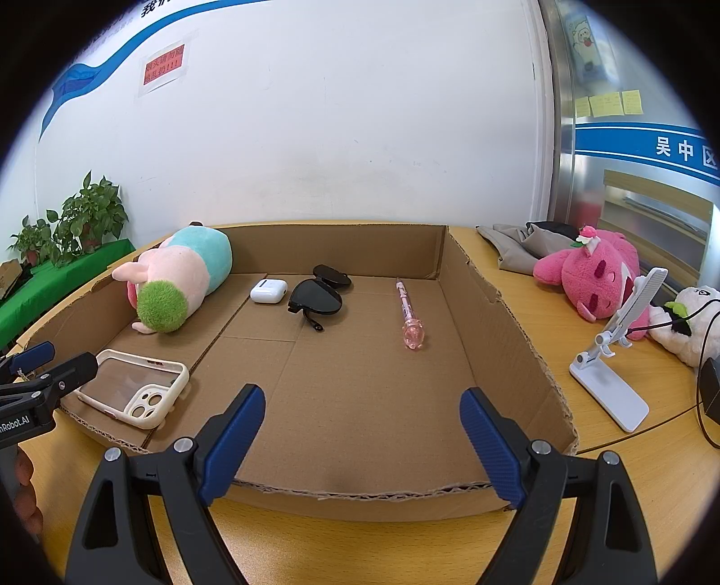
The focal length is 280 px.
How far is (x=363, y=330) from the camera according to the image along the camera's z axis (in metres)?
0.29

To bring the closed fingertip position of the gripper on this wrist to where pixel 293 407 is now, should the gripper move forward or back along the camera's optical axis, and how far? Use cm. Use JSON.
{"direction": "forward", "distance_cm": 7.0}

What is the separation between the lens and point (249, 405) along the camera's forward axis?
93mm

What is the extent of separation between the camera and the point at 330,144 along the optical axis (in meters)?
0.75

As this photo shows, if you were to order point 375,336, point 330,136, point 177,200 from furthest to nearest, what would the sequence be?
1. point 177,200
2. point 330,136
3. point 375,336

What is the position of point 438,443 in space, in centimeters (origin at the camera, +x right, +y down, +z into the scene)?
(5.3, 9.2, 17.2)

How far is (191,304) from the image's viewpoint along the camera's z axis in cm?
27.8

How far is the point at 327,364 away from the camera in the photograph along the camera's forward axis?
0.24m

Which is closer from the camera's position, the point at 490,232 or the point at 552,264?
the point at 552,264

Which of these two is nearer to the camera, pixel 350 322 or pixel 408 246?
pixel 350 322

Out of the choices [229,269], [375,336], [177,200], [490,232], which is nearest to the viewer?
[375,336]

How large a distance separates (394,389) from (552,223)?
2.539ft

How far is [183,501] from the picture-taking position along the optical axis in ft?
0.14

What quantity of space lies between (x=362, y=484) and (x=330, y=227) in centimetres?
32.9

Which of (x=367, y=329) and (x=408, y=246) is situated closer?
(x=367, y=329)

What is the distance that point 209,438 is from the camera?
0.07m

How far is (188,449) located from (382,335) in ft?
0.78

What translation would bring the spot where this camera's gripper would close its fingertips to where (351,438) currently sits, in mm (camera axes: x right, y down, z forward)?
(-8, 51, 48)

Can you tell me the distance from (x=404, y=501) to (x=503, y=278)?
455 mm

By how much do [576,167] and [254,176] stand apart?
1107 mm

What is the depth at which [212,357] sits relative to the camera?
0.25 m

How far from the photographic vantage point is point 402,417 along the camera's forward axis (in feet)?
0.64

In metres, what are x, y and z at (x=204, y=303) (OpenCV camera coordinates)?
(-0.218, -0.012, 0.339)

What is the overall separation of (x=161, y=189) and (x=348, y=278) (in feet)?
3.26

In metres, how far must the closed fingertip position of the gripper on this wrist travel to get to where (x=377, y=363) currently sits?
0.12

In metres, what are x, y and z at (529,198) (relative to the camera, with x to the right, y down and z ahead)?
(0.582, -0.392, 0.769)

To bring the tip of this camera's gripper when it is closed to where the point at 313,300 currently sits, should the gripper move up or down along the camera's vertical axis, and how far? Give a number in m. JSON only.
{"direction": "up", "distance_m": 0.048}
